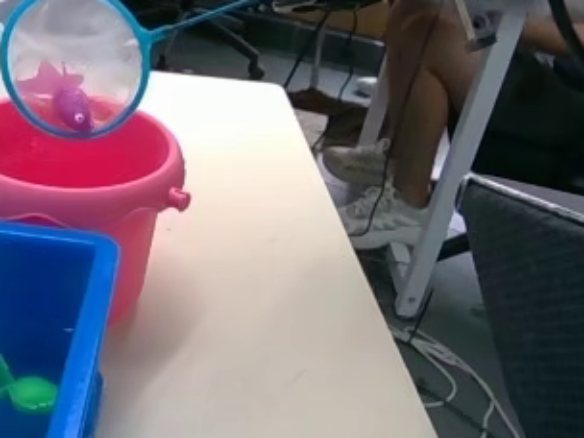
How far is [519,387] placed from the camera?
92mm

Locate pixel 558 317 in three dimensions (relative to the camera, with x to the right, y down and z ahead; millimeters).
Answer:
(27, 10, 83)

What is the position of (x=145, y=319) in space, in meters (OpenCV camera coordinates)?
(-0.077, 0.052, 0.383)

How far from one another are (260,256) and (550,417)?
37.1 centimetres

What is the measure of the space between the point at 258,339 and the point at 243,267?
0.059 meters

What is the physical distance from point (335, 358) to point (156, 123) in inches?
5.95

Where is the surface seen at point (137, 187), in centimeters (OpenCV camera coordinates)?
(-6.7, -1.4, 31.6)

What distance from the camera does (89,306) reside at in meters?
0.263

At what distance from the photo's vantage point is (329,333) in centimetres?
41.1

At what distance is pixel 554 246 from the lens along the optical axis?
0.084m

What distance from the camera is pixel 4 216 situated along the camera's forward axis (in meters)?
0.302

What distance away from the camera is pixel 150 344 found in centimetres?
36.9

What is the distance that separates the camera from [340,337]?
409 mm

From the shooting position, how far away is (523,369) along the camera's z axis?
0.090 meters

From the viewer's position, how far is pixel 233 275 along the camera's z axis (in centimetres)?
43.3

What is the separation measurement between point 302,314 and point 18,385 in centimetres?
17.0
